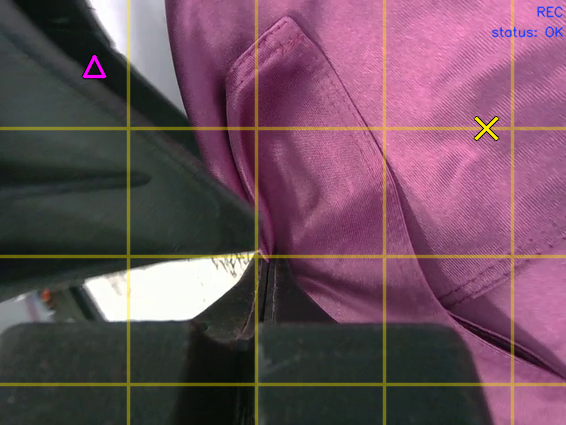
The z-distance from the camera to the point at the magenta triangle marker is 13.1cm.
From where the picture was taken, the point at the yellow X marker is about 9.9cm away.
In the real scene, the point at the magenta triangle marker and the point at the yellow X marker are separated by 13.9cm, point to point.
